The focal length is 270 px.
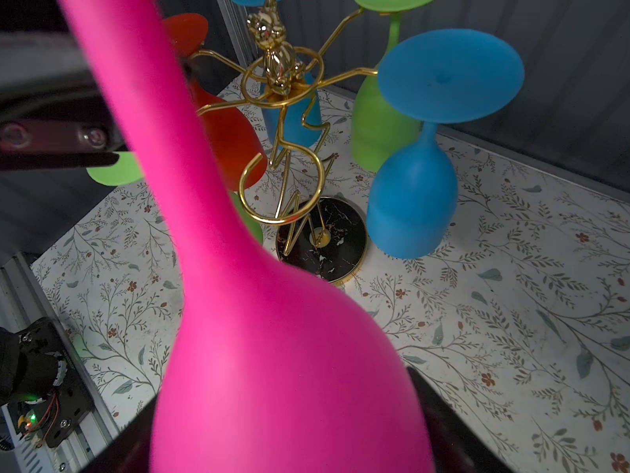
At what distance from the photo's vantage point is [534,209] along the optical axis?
44.1cm

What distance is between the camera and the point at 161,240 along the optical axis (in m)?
0.511

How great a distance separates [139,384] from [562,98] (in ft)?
2.496

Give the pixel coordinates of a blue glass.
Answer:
[412, 196]

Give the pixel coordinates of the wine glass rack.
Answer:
[278, 67]

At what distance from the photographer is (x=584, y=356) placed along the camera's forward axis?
0.350m

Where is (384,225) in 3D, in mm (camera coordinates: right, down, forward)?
(65, -10, 255)

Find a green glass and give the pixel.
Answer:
(377, 123)

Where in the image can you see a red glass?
[230, 135]

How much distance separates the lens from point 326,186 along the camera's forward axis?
0.513 m

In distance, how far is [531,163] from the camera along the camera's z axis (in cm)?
47.7

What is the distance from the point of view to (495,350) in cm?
36.4

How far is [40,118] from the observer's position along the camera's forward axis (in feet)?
0.254

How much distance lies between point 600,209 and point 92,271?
88.1cm

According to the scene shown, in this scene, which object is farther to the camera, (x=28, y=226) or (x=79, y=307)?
(x=28, y=226)

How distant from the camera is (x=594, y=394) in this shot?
33.4cm

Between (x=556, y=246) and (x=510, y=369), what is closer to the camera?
(x=510, y=369)

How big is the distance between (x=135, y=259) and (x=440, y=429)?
1.896 ft

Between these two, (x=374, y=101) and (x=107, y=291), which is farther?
(x=107, y=291)

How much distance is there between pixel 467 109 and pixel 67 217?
0.811 metres

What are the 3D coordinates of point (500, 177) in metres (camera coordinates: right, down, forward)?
(0.316, -0.095, 0.474)
